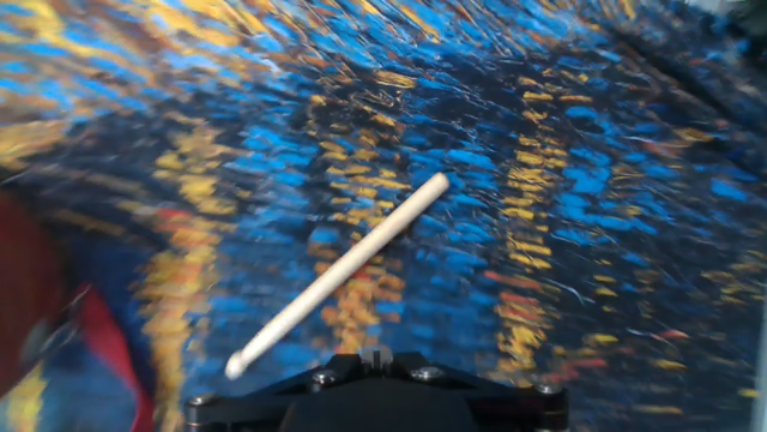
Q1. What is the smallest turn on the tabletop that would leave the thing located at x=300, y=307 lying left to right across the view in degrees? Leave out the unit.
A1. 42

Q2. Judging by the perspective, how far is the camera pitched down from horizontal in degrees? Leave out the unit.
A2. 86

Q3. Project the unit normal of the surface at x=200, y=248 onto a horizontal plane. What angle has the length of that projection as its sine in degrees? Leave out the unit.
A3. 0

